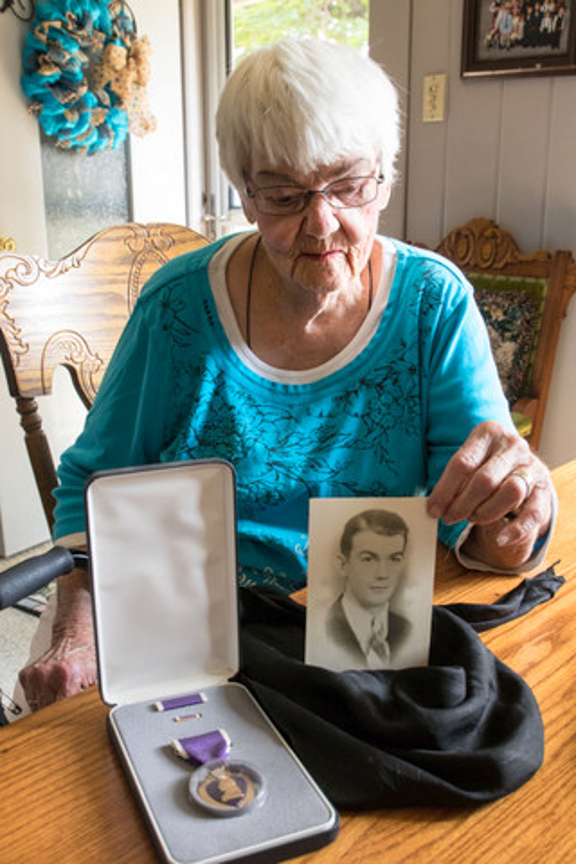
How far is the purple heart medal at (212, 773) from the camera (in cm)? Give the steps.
Endpoints: (205, 733), (236, 815)
Real size ≈ 6.8 cm
Size in pixels = √((236 − 205)² + (815 − 733)²) = 88 px
Focal length ≈ 820 px
Distance = focal length × real size / size in pixels = 820 × 6.8 / 88 = 63.4 cm
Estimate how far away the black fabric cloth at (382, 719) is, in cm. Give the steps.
Endpoints: (239, 593), (556, 593)
Real size ≈ 26.8 cm
Size in pixels = 556 − 239 = 317 px
Distance = focal length × real size / size in pixels = 820 × 26.8 / 317 = 69.3 cm
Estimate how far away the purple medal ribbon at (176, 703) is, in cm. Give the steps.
Endpoints: (153, 707), (205, 697)
Real size ≈ 4.8 cm
Size in pixels = √((205 − 153)² + (707 − 697)²) = 53 px
Distance = focal length × real size / size in pixels = 820 × 4.8 / 53 = 74.3 cm
